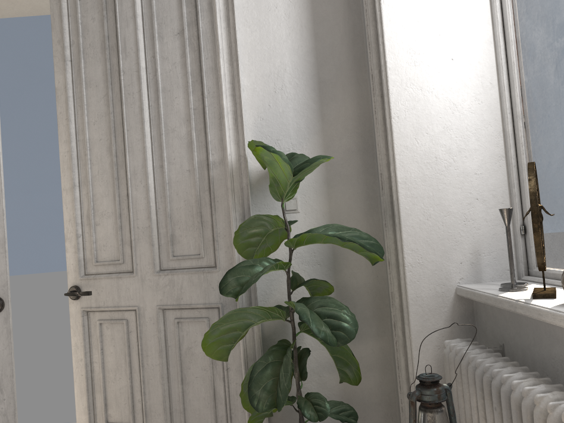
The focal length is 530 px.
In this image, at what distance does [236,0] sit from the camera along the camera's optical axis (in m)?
2.57

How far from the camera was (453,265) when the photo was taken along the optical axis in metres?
2.15

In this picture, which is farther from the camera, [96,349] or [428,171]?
[96,349]

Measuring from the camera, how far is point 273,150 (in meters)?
1.78

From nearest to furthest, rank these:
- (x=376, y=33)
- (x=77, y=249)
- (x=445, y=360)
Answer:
(x=445, y=360), (x=376, y=33), (x=77, y=249)

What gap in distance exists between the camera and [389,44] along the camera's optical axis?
220 centimetres

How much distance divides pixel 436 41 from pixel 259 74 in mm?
828

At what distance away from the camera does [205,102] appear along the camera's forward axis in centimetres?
258

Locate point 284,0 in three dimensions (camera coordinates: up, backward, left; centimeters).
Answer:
(102, -257, -1)

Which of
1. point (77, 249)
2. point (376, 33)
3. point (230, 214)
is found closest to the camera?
point (376, 33)

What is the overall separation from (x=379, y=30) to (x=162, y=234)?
142 cm

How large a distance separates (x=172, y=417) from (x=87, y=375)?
1.82 ft

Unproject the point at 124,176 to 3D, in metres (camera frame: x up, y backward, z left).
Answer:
(0.19, -2.79, 0.83)

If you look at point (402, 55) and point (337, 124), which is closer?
point (402, 55)

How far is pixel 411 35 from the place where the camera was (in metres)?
2.20

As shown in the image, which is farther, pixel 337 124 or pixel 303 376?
pixel 337 124

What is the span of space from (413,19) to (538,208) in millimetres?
1025

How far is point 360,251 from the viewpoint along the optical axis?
6.76 ft

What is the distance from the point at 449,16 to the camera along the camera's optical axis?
7.24 ft

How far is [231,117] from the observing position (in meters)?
2.53

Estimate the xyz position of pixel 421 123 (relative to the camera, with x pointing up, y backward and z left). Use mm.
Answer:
(362, -2181, -577)

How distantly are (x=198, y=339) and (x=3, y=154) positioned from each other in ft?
140

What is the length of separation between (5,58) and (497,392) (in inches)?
1688
